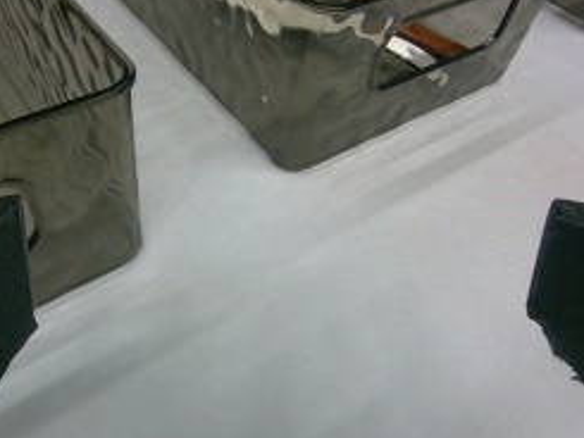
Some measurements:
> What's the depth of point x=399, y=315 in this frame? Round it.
7 in.
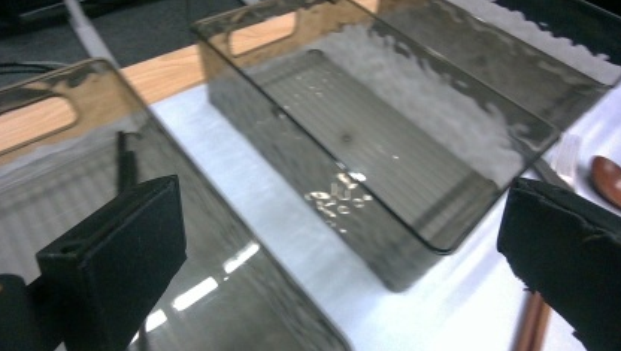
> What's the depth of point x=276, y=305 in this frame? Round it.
8 in.
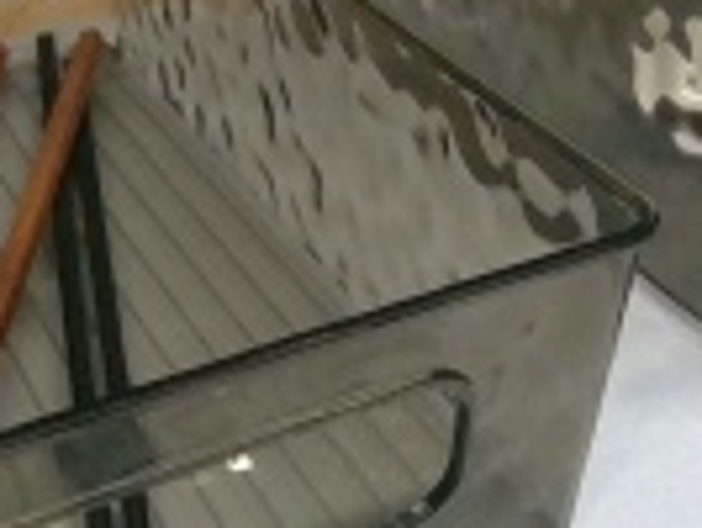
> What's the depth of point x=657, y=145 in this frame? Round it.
11 in.
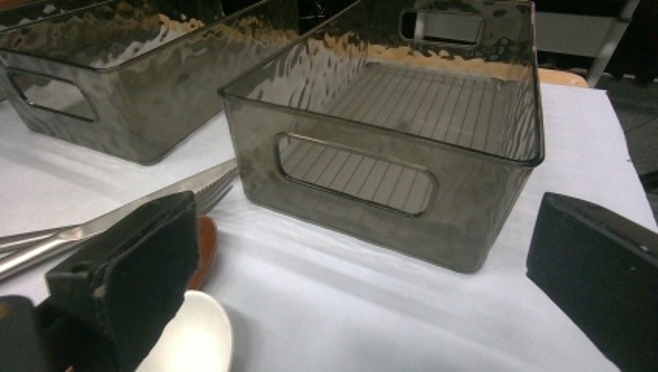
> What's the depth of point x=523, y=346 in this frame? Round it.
6 in.
